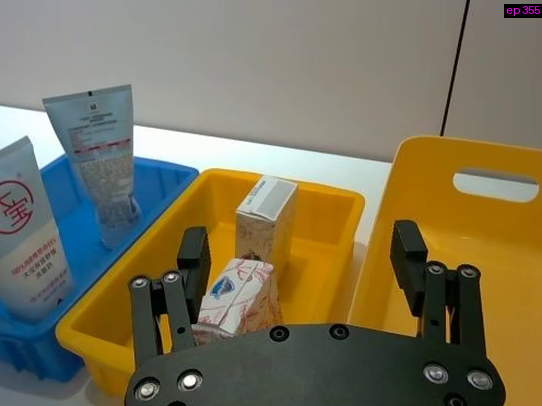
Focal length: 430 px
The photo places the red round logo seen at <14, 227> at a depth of 0.306 m.
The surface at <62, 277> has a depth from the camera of 0.363 m.
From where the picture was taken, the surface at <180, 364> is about 0.117 m away.
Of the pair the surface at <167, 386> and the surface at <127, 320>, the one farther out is the surface at <127, 320>.
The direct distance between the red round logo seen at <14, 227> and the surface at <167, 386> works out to 0.249 m.
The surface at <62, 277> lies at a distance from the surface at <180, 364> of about 0.288 m.
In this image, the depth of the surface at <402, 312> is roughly 0.392 m.
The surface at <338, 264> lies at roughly 0.359 m from the camera.
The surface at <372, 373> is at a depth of 0.110 m.
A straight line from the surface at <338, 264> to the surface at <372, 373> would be 0.250 m long.
